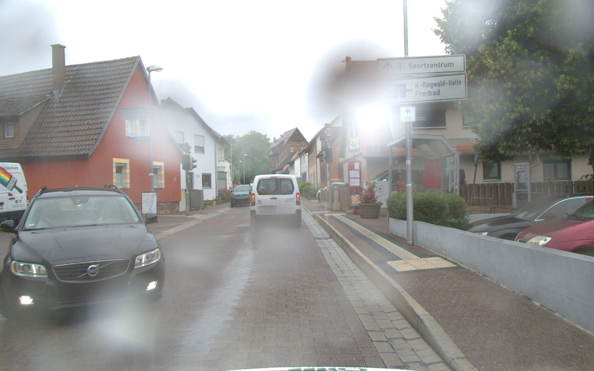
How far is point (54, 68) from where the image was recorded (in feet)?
87.3

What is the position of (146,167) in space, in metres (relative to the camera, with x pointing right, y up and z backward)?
(-8.28, 0.77, -26.69)

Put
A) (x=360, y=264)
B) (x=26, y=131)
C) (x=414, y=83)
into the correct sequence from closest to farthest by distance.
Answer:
1. (x=360, y=264)
2. (x=414, y=83)
3. (x=26, y=131)

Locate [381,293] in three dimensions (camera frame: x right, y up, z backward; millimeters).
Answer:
(1103, -1463, -6892)

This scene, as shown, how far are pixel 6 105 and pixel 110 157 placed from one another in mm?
7510

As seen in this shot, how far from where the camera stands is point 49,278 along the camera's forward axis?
17.8 ft

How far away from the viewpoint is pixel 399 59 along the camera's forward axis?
1005 centimetres

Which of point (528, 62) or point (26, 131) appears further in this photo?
point (26, 131)

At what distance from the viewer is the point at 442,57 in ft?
32.5

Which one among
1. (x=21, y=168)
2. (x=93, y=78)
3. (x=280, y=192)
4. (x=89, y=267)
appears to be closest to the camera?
(x=89, y=267)

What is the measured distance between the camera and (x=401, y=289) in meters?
6.32

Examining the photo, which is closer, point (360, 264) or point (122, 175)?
point (360, 264)

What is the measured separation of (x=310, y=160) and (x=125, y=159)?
5342 cm

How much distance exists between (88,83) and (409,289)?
24643 mm

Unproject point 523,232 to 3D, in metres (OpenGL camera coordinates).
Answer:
(3.86, -0.83, -8.68)

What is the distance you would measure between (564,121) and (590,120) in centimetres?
60

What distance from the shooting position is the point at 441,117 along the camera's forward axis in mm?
25913

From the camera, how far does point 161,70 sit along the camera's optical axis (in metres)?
21.7

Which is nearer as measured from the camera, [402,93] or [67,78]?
[402,93]

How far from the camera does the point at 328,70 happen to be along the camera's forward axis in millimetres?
10141

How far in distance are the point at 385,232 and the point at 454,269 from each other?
5085mm

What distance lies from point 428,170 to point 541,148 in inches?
161

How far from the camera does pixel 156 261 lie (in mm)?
6211
